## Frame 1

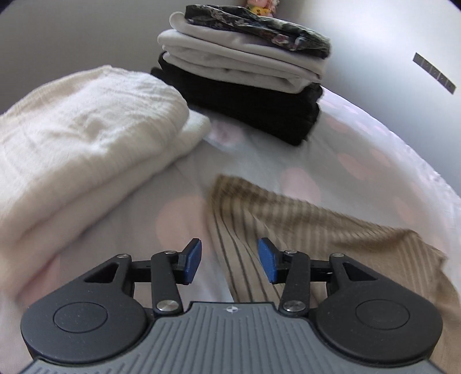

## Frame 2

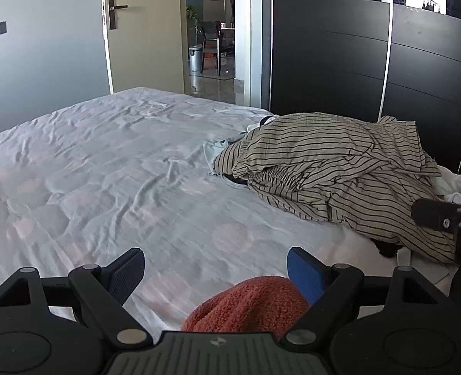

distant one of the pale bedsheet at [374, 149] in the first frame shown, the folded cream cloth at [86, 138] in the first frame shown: The pale bedsheet.
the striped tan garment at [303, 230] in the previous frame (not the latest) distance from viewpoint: 0.222 metres.
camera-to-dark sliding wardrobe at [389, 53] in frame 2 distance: 1.326 metres.
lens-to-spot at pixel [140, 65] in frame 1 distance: 1.059 metres.
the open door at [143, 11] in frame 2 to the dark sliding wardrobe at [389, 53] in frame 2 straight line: 1.781 metres.
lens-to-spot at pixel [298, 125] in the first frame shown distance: 0.328 metres.
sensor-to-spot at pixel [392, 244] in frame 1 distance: 0.249 metres.
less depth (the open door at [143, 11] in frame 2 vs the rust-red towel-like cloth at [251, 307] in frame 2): The rust-red towel-like cloth.
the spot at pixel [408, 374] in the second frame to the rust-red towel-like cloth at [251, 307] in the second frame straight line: 0.148 metres.
